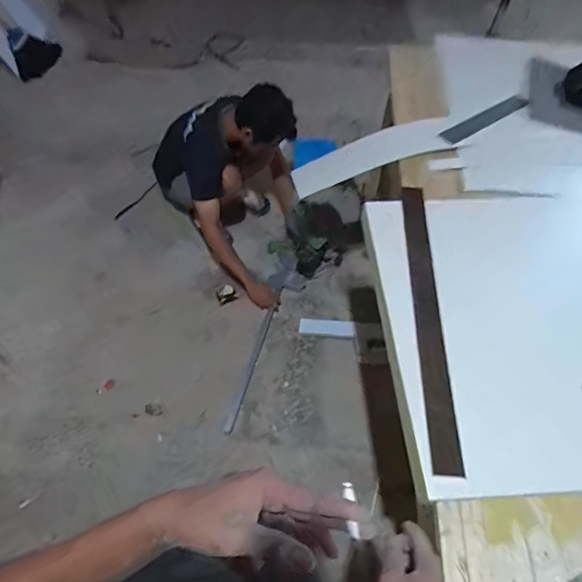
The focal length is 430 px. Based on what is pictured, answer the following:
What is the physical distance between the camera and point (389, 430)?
1.44m

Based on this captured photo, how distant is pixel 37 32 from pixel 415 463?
9.019 feet

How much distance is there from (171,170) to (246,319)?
0.69 m

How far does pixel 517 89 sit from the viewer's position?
1277 mm

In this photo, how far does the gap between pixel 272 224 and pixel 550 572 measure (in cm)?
161.3

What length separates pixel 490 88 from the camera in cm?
129.6

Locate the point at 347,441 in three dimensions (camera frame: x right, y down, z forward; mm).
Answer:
(190, 512, 1452)

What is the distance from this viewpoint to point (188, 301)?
5.948 ft

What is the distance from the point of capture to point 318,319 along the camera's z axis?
1.72 metres

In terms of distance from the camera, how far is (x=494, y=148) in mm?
1173

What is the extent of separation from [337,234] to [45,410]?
1296 millimetres

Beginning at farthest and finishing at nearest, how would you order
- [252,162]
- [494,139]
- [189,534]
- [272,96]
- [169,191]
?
[169,191] → [252,162] → [272,96] → [494,139] → [189,534]

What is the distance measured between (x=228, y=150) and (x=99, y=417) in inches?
42.12

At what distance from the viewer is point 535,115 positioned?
48.58 inches

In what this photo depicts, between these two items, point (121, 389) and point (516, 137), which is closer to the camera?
point (516, 137)

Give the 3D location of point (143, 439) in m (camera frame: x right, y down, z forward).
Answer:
(-0.511, 0.517, 1.473)

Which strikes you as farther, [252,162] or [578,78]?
[252,162]

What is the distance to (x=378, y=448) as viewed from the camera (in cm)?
142.4

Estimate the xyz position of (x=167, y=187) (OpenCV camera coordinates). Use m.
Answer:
(-0.527, -0.437, 1.853)

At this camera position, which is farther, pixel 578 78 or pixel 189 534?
pixel 578 78

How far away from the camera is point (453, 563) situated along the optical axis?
0.65 meters

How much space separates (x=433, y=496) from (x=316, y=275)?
48.21 inches

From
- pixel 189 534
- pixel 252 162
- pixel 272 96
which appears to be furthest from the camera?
pixel 252 162
